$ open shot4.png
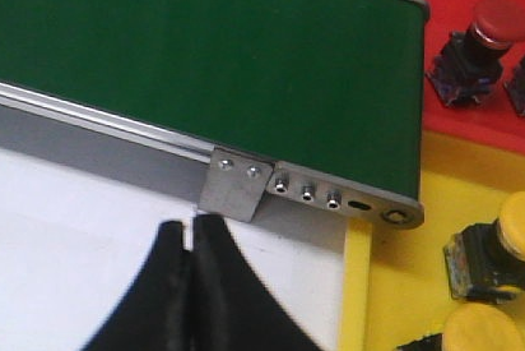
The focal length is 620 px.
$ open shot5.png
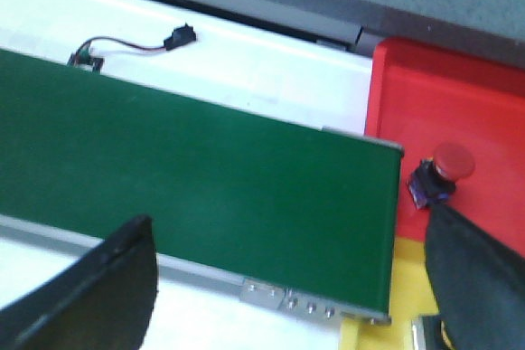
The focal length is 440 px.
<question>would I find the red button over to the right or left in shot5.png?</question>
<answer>right</answer>
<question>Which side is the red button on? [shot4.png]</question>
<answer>right</answer>
